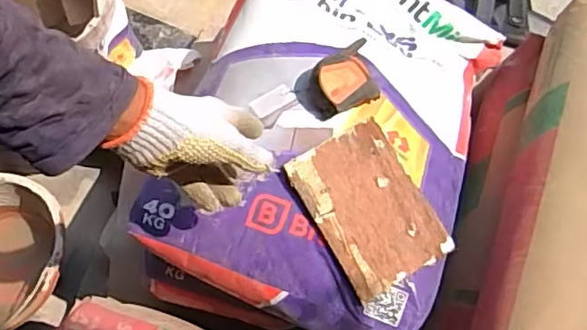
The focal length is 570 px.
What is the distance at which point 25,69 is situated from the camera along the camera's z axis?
326 millimetres

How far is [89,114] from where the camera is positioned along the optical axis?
37.1cm

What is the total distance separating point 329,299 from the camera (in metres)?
0.607

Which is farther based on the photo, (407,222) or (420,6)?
(420,6)

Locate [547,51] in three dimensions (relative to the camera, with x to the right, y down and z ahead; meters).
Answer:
(0.329, -0.148, 0.765)

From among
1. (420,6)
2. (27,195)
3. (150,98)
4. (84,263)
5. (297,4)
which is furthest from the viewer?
(84,263)

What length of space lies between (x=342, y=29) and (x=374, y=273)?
1.024 ft

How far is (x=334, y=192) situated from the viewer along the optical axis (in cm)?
61.1

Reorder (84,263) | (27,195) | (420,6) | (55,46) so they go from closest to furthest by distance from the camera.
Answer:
(55,46)
(420,6)
(27,195)
(84,263)

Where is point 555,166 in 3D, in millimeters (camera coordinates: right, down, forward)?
(285, 1, 645)

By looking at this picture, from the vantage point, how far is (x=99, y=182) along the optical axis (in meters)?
1.053

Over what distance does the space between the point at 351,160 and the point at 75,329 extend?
0.358 meters

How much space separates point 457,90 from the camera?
736mm

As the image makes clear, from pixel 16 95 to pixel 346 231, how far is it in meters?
0.370

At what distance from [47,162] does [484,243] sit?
52.0 cm

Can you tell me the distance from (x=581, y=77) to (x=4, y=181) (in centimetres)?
83.8

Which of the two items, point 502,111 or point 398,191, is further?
point 502,111

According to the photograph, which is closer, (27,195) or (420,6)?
(420,6)

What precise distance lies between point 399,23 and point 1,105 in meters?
0.580

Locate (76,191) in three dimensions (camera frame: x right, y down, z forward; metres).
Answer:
(-0.406, 0.051, 1.032)

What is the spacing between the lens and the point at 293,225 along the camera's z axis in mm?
605

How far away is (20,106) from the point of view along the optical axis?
13.24 inches

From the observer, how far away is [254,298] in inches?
24.87
